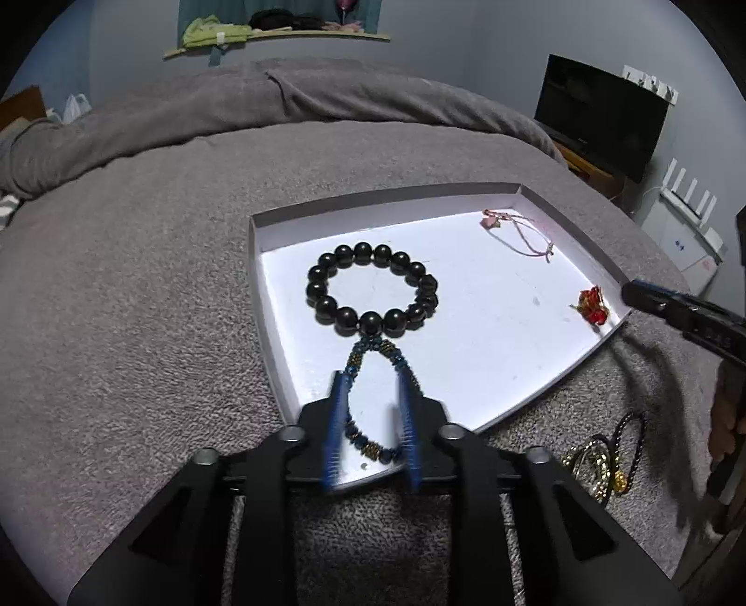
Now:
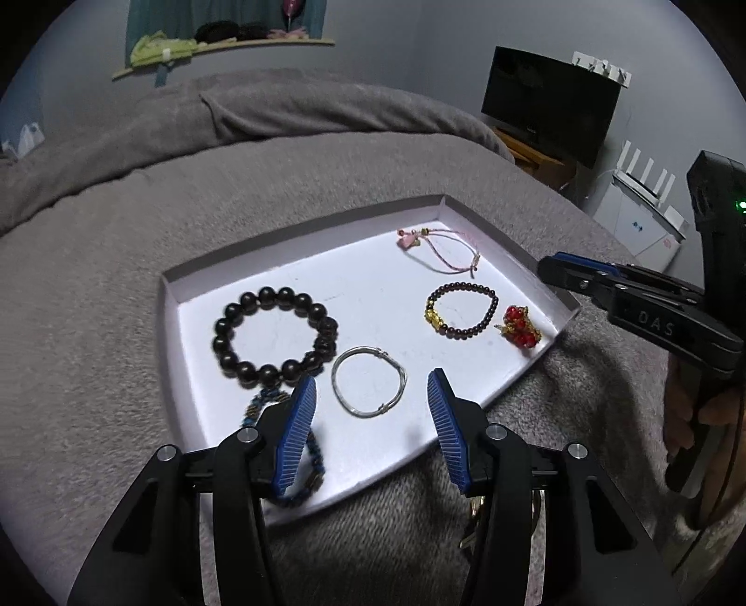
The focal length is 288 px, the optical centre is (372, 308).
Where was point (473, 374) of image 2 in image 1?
[554, 344]
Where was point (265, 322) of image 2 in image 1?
[361, 276]
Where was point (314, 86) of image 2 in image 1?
[382, 76]
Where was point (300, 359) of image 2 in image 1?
[403, 310]
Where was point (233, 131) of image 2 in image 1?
[302, 109]
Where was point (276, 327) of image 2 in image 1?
[373, 281]
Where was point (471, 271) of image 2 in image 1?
[547, 255]
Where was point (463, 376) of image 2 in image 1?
[546, 345]
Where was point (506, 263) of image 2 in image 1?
[575, 253]
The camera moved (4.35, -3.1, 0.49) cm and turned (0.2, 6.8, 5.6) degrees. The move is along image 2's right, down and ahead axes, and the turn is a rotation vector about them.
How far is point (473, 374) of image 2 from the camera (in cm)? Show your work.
Match in image 1: (554, 344)
Lens distortion: too large to triangulate
Depth ≈ 18.9 cm
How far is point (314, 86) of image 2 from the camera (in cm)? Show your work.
Match in image 1: (382, 76)
Lens distortion: too large to triangulate
Depth ≈ 52.3 cm
